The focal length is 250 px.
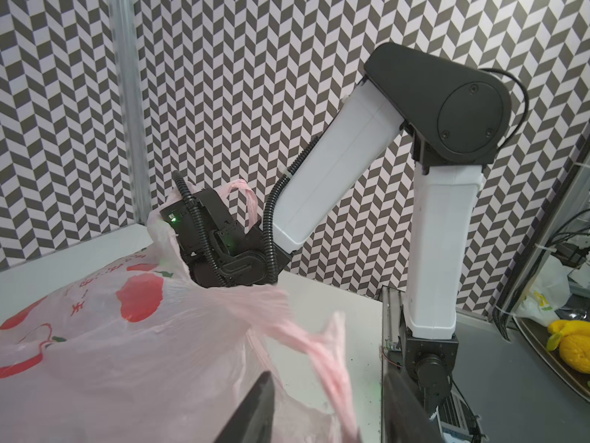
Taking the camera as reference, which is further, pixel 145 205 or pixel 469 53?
pixel 145 205

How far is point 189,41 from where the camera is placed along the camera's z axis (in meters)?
0.62

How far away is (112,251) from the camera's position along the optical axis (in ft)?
1.97

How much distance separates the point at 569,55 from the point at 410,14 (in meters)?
0.29

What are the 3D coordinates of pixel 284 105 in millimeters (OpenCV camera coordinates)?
(-19, -250, 607)

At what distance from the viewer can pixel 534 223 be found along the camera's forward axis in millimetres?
504

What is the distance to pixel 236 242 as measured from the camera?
0.989 ft

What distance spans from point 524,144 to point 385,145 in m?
0.46

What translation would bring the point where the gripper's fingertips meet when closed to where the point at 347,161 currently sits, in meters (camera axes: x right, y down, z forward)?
(0.044, -0.113, 0.153)

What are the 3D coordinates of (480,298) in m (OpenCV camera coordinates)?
(0.485, 0.186, 0.584)

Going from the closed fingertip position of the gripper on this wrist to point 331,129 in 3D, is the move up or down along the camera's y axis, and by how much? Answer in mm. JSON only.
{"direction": "up", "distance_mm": 140}

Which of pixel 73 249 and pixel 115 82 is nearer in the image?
pixel 73 249

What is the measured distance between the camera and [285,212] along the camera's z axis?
26.8 centimetres

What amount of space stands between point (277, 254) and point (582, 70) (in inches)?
25.02

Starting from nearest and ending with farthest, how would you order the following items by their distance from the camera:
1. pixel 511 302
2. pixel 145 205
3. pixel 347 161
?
pixel 347 161
pixel 511 302
pixel 145 205

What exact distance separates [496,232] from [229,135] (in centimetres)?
68.5

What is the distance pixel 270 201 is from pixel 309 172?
0.167 ft

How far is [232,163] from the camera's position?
0.69 m

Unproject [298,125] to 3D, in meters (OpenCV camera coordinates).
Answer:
(0.014, -0.212, 0.612)

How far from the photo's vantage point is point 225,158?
690 millimetres

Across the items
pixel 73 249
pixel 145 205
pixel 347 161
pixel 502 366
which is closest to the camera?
pixel 347 161

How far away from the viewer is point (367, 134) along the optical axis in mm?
234

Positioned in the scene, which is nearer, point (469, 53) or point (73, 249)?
point (469, 53)

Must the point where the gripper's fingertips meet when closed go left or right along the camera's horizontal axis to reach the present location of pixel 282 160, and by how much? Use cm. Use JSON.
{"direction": "left", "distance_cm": 3.5}

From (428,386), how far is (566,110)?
1.830ft

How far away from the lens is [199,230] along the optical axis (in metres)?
0.29

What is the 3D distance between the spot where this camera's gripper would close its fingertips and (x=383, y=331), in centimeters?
45.4
